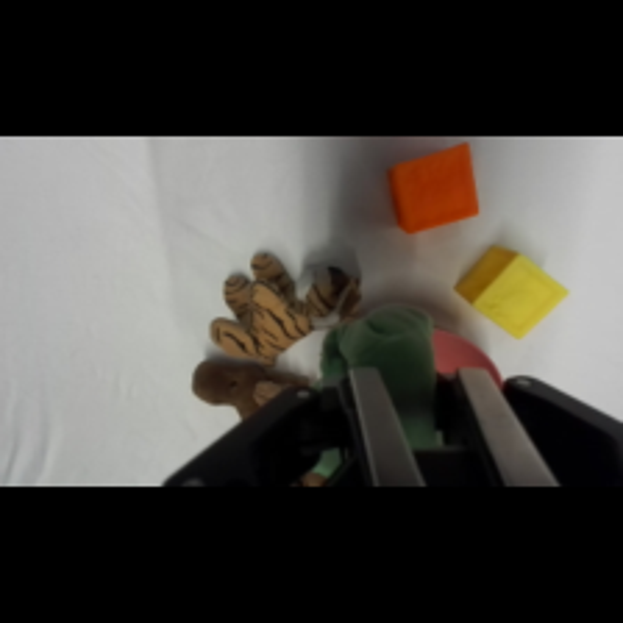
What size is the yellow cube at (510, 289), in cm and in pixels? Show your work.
True size ≈ 7.0 cm
Edges: (478, 264), (543, 316)
Size in the image = sqrt((543 - 478)^2 + (316 - 264)^2) = 83 px
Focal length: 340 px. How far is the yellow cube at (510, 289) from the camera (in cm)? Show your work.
Depth = focal length * true size / size in the image = 340 * 7.0 / 83 = 28.7 cm
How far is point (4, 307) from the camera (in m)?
0.382
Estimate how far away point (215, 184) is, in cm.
32.3
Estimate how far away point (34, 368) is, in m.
0.406
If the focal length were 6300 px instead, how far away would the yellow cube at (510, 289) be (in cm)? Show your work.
Depth = focal length * true size / size in the image = 6300 * 7.0 / 83 = 531.3 cm
